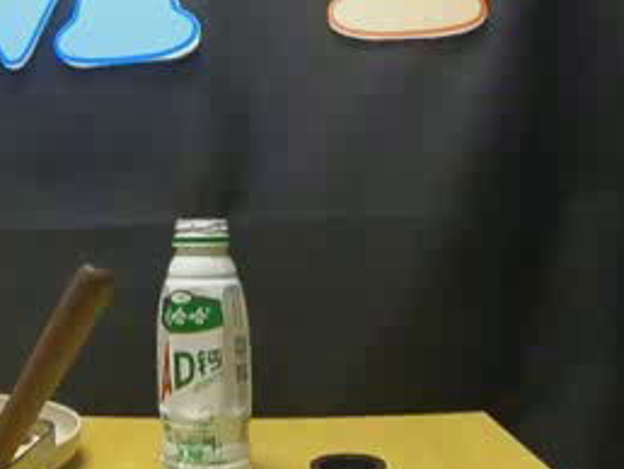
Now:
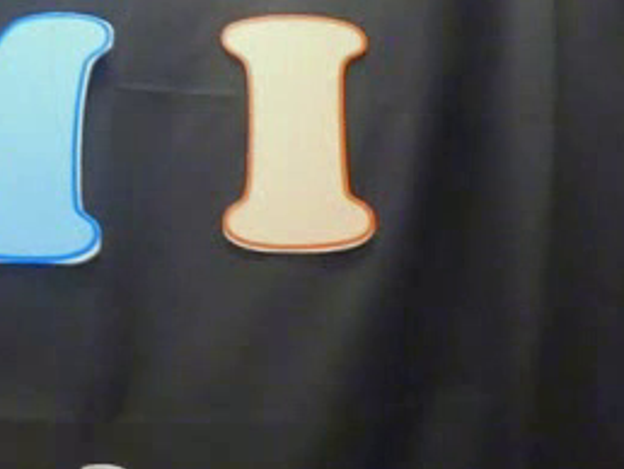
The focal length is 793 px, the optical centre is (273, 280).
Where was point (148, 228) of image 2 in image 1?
[250, 26]
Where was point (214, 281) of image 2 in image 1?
[323, 74]
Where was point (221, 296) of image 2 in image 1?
[332, 88]
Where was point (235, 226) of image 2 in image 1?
[340, 16]
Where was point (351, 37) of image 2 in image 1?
out of view
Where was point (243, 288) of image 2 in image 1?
[355, 80]
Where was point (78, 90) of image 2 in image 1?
out of view
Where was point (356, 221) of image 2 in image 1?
[467, 6]
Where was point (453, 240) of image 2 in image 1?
[572, 43]
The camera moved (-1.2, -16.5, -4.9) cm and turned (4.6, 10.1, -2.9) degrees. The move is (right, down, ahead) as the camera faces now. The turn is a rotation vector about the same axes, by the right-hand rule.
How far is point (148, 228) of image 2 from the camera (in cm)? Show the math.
Same point in image 1: (250, 26)
Lens distortion: too large to triangulate
Depth ≈ 80.1 cm
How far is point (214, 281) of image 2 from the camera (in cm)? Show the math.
Same point in image 1: (323, 74)
Lens distortion: too large to triangulate
Depth ≈ 80.7 cm
